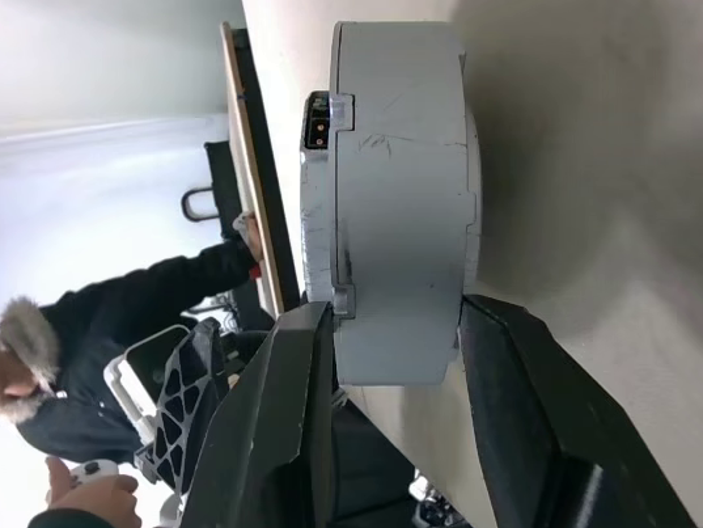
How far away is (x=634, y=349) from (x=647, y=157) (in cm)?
4.1

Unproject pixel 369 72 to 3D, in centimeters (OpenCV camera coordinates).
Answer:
(0.4, -3.9, 10.3)

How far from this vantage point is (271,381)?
0.227 ft

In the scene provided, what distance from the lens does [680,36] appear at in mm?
85

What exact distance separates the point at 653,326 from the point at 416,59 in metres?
0.072

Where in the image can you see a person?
(92, 339)

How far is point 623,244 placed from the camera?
0.350ft

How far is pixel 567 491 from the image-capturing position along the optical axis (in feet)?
0.209

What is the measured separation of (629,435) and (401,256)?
4.7cm

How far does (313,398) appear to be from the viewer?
2.66 inches

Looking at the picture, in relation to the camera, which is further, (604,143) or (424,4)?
(424,4)

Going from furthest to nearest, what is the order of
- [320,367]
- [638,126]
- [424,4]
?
[424,4] → [638,126] → [320,367]

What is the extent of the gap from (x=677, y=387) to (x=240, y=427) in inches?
3.47

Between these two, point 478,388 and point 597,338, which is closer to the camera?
point 478,388

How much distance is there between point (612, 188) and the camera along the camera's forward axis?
0.106 metres

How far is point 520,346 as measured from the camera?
0.077 metres

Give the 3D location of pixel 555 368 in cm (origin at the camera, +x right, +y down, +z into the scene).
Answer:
(2.9, 1.5, 7.3)

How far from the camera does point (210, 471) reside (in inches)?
2.35
